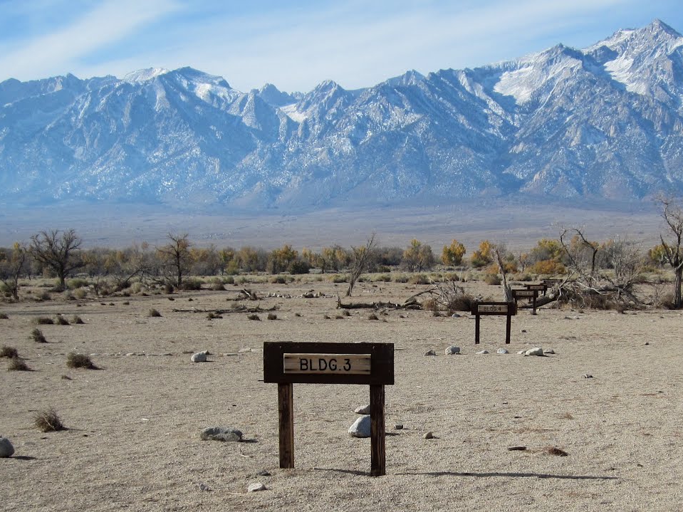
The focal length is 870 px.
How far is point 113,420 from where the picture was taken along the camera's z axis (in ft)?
35.1

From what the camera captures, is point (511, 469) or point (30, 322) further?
point (30, 322)

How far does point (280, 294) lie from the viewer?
40.7m

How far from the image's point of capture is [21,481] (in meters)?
7.63

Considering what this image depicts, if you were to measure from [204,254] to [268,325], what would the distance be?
4591 cm

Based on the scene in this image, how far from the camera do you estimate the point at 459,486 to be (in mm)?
7165

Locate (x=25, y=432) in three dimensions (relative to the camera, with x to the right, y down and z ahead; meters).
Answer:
(-3.62, 2.02, 9.96)

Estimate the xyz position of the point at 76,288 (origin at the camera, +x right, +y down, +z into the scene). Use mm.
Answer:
(-14051, 1701, 46176)

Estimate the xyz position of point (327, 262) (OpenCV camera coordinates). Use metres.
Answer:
(-1.17, 0.53, 71.43)

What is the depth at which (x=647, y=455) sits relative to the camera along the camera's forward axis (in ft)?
26.9

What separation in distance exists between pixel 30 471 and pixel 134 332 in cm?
1585

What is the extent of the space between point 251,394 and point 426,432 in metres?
3.90

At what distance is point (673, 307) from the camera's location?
30.8 m

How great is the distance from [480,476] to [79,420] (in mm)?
5501

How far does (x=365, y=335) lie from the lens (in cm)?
2191

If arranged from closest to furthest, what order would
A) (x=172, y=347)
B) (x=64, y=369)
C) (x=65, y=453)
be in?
(x=65, y=453), (x=64, y=369), (x=172, y=347)

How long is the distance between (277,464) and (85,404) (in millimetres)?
4923

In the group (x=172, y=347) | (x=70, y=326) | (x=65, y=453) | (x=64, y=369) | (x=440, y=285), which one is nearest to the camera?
(x=65, y=453)

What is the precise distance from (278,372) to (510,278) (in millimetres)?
43318

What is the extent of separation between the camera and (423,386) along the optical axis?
1316cm

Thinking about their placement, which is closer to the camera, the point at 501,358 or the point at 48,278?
the point at 501,358

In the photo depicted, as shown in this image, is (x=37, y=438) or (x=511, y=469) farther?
(x=37, y=438)

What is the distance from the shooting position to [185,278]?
5320 centimetres
